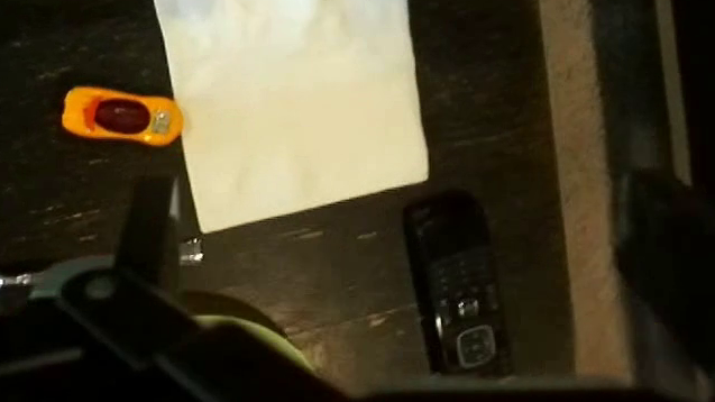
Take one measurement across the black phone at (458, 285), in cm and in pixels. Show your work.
Physical size ≈ 5.7 cm
Edge pixels: (415, 293), (496, 279)
Size in pixels = sqrt((496 - 415)^2 + (293 - 279)^2) = 82 px
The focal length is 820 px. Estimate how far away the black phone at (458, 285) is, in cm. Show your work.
Distance = focal length * physical size / size in pixels = 820 * 5.7 / 82 = 57.0 cm
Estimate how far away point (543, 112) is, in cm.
58.3
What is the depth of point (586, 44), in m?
1.09
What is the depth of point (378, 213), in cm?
56.2
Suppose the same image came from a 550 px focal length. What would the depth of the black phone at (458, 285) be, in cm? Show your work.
Distance = focal length * physical size / size in pixels = 550 * 5.7 / 82 = 38.2 cm
